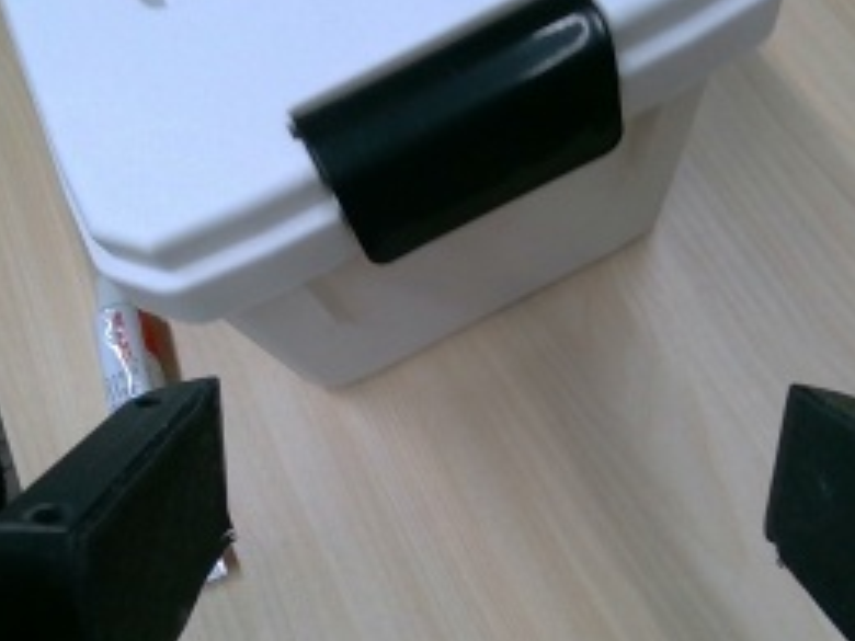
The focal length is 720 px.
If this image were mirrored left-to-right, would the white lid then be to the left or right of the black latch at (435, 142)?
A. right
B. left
A
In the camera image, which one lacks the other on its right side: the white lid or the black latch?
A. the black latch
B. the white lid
A
